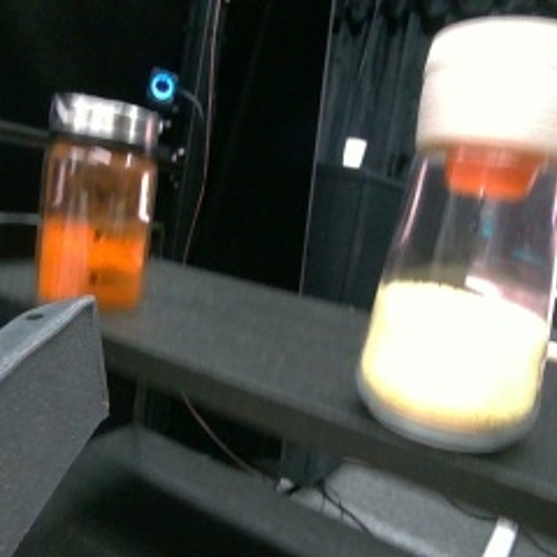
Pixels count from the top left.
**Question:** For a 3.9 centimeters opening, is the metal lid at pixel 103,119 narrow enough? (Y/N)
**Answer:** Y

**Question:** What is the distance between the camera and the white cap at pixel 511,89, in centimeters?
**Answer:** Around 15.3 centimeters.

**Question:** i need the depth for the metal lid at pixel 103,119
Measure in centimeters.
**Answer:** Looks like 23.4 centimeters.

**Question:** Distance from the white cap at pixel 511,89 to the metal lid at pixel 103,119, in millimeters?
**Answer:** roughly 177 millimeters

